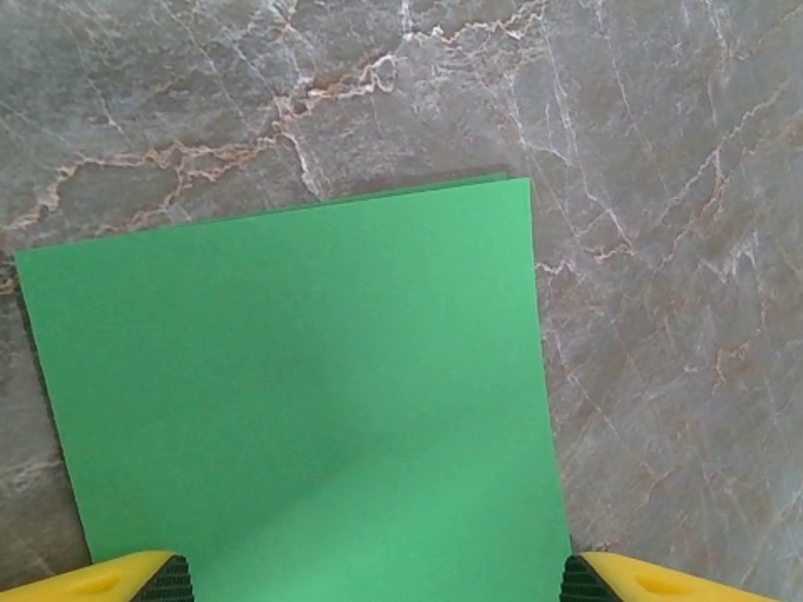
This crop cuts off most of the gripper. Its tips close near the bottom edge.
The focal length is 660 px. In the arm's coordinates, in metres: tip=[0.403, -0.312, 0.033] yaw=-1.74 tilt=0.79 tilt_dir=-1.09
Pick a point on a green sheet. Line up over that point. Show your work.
Green sheet: pixel (298, 395)
Going straight down, the gripper lands at: (306, 550)
Error right in the image ≈ -0.001 m
Error up in the image ≈ 0.026 m
Image right, in the arm's axes = (cos(yaw), sin(yaw)) = (cos(-1.74), sin(-1.74)) = (-0.168, -0.986)
Image up, in the arm's axes = (-sin(yaw), cos(yaw)) = (0.986, -0.168)
Move = error right * image right + error up * image up = -0.001 * (-0.168, -0.986) + 0.026 * (0.986, -0.168) = (0.026, -0.003) m
New position = tip + move = (0.403, -0.312) + (0.026, -0.003) = (0.429, -0.315) m
Distance to move = sqrt(0.026^2 + (-0.003)^2) = 0.026 m
Already lined up (within 0.02 m)? 0.026 >= 0.02, so no
